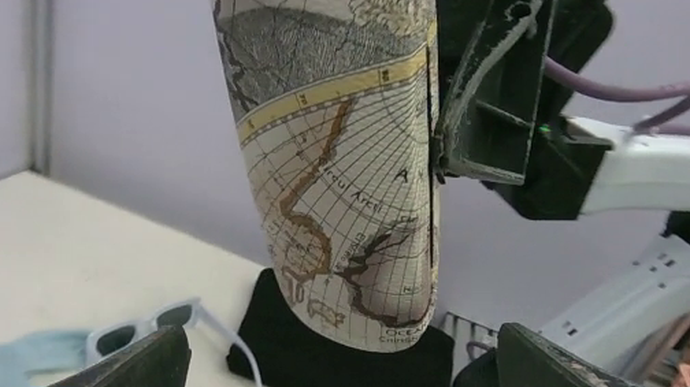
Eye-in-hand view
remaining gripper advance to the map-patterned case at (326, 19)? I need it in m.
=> Roughly 0.044 m.
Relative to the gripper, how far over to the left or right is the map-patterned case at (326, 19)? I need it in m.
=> 0.002 m to the left.
